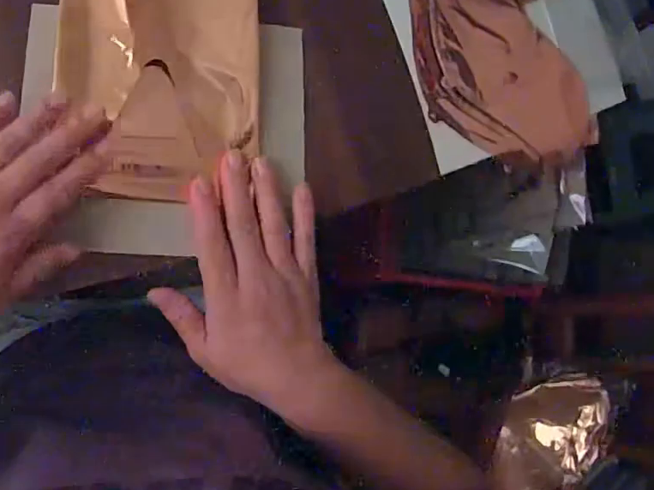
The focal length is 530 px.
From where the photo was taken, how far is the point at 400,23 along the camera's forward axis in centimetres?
40.6

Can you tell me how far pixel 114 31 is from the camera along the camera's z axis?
0.294m

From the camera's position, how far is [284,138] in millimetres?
353

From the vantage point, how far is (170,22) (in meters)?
0.310

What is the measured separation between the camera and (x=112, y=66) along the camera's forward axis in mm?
293

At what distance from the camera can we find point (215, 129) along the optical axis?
32.9 cm

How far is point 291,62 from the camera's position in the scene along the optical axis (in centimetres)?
35.7

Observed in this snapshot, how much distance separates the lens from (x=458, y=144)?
1.423 feet
